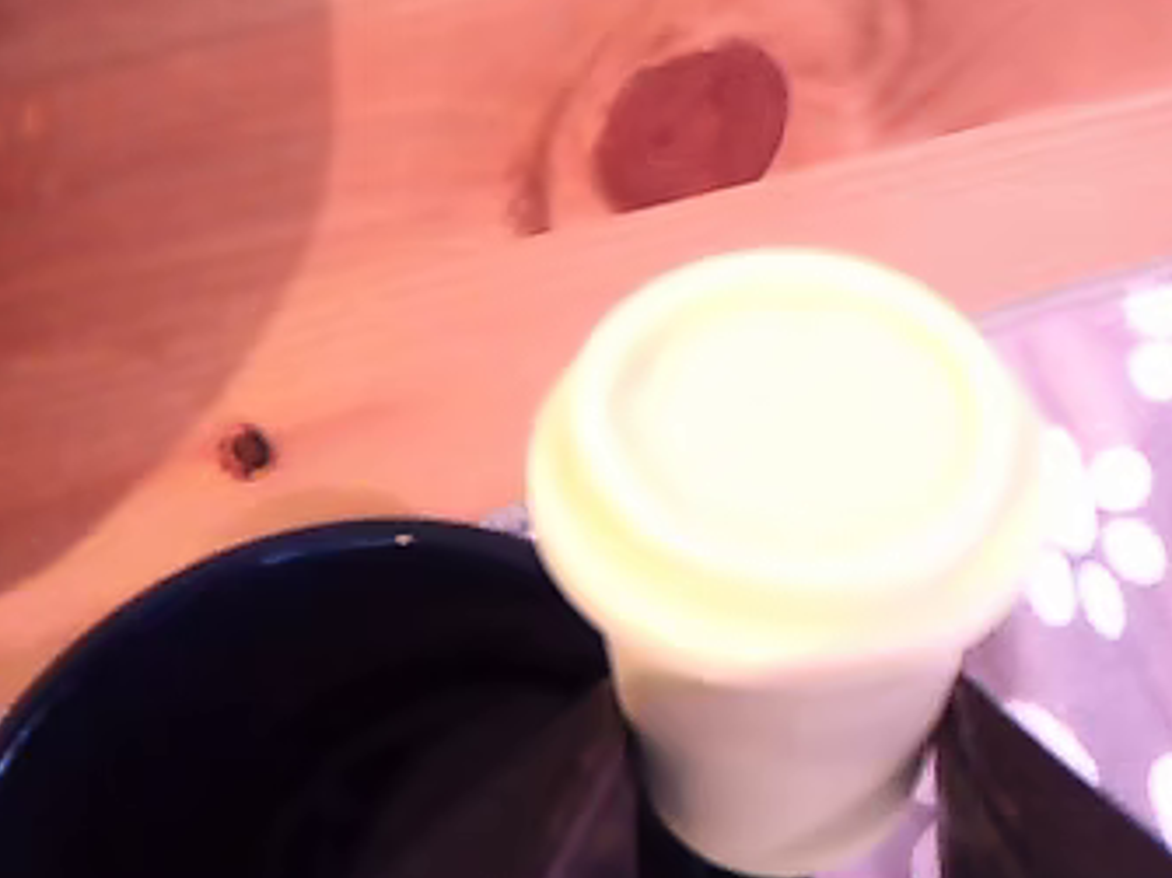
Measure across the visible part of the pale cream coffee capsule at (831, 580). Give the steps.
True span ≈ 3.9 cm
Endpoints: (691, 268), (916, 769)
Span in the image = √((916 − 691)² + (769 − 268)²) = 549 px
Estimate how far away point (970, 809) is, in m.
0.108
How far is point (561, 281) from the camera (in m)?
0.246
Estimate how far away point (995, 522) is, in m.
0.095
